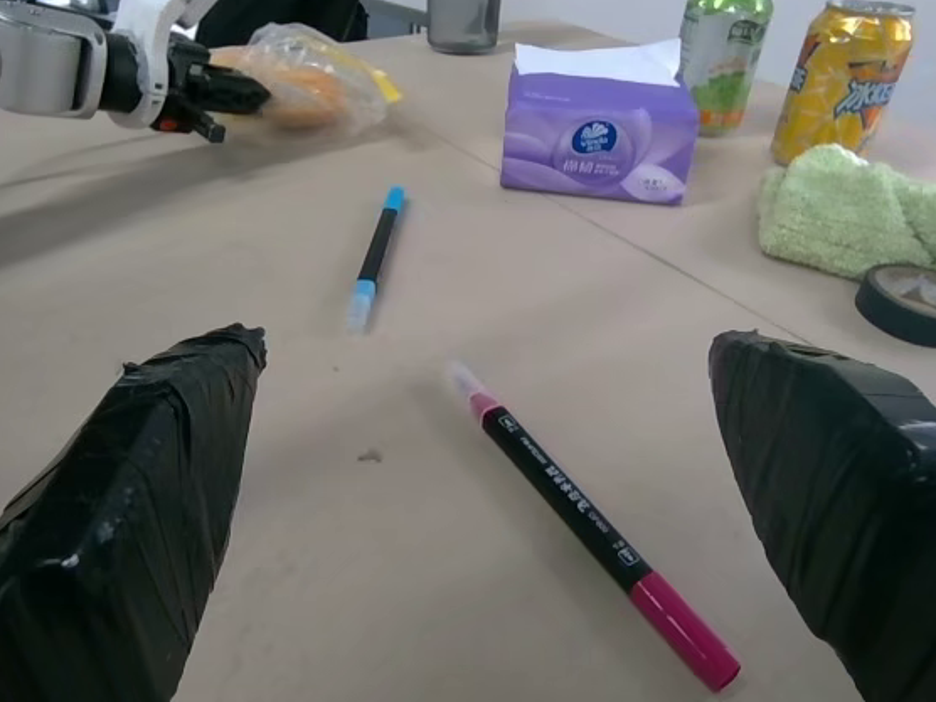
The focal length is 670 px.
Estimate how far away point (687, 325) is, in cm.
31.5
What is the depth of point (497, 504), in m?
0.229
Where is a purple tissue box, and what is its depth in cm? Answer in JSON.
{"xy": [610, 138], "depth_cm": 40.1}
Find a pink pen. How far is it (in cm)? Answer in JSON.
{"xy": [654, 596], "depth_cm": 19.4}
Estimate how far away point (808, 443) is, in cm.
7.5
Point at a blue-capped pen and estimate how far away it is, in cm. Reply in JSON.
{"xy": [362, 302], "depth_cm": 31.5}
